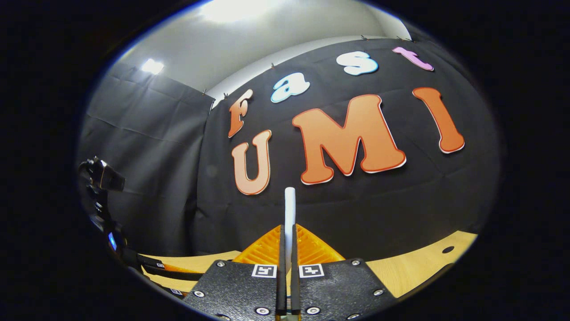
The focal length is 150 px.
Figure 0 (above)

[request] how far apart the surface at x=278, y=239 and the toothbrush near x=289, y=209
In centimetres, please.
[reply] Close to 4.0 centimeters.
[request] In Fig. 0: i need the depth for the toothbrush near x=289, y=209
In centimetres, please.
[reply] The camera is 14.5 centimeters from the toothbrush near x=289, y=209.
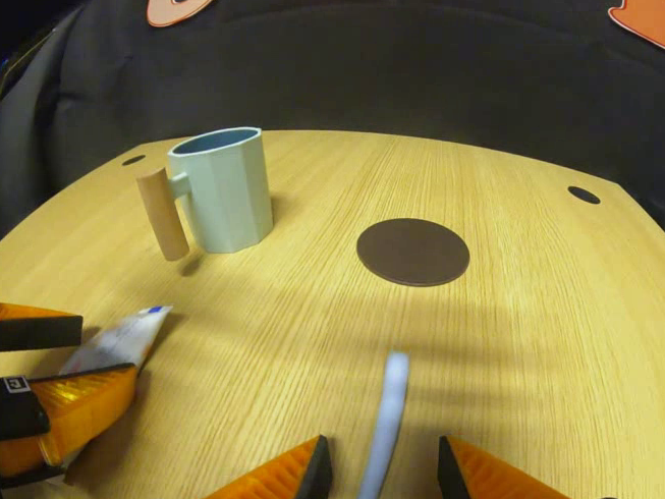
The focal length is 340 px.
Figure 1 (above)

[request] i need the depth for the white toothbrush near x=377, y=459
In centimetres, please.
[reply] Approximately 11.9 centimeters.
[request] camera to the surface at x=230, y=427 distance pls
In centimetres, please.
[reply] 14.1 centimeters, roughly.
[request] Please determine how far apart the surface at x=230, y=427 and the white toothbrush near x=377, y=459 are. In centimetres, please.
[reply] Roughly 7.9 centimeters.
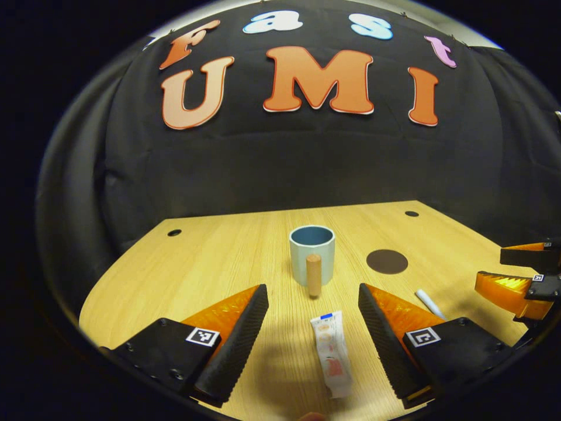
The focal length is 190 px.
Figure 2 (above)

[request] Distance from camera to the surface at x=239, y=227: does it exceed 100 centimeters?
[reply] Nope
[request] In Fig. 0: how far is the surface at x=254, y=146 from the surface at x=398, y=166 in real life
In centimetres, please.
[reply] About 64.0 centimeters apart.
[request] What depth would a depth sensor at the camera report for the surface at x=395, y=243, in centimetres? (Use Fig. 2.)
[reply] 46.8 centimeters, roughly.
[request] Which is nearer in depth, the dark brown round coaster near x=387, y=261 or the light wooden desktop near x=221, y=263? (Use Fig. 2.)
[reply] Looks like the dark brown round coaster.
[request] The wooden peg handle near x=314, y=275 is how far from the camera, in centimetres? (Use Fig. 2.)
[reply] 29.5 centimeters or so.
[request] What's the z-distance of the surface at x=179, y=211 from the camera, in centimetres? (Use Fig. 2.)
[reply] I'd say 81.2 centimeters.
